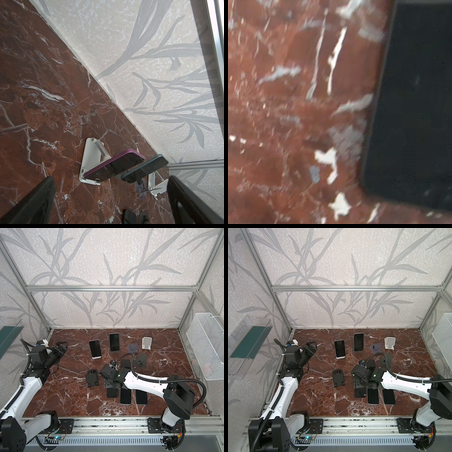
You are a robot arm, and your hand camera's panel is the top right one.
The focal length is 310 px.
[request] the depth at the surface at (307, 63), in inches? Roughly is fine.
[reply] Approximately 7 in.
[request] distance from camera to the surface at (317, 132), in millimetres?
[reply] Approximately 171 mm.
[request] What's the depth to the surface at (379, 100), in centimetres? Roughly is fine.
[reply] Approximately 17 cm.
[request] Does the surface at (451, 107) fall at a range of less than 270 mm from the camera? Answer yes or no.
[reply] Yes.
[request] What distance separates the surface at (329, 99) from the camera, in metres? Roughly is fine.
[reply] Approximately 0.17 m.
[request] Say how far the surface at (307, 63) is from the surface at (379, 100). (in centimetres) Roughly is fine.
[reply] Approximately 4 cm.
